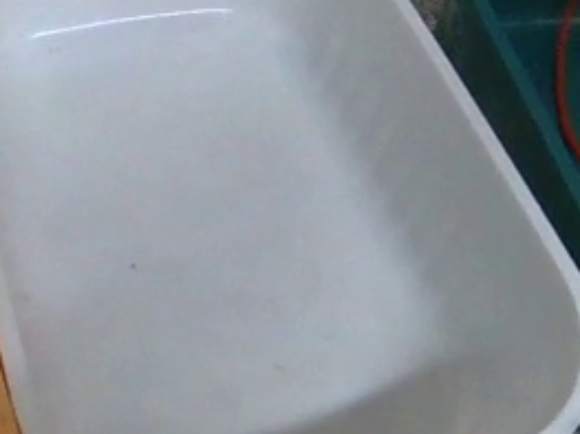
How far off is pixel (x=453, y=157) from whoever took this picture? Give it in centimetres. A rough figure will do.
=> 29
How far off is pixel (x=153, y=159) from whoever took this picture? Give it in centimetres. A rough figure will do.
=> 33
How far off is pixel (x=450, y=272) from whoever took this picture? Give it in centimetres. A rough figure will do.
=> 30
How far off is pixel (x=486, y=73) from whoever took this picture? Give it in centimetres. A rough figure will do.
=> 32
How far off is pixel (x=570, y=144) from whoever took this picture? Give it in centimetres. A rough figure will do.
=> 38
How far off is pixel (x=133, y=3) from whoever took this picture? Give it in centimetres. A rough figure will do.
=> 37
